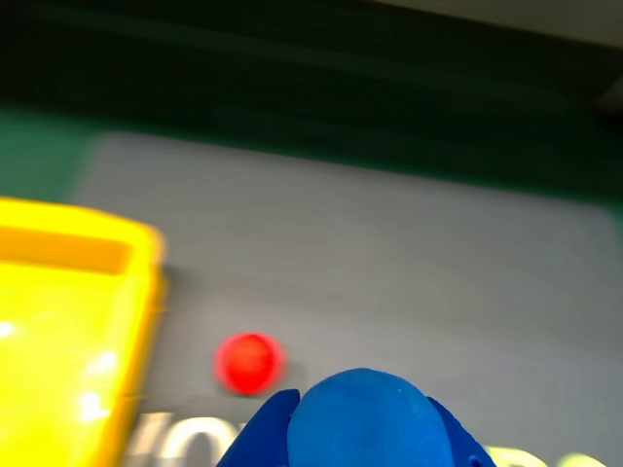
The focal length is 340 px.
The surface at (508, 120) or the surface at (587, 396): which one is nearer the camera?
The surface at (587, 396)
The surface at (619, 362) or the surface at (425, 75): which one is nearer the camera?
The surface at (619, 362)
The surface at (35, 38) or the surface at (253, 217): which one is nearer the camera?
The surface at (253, 217)
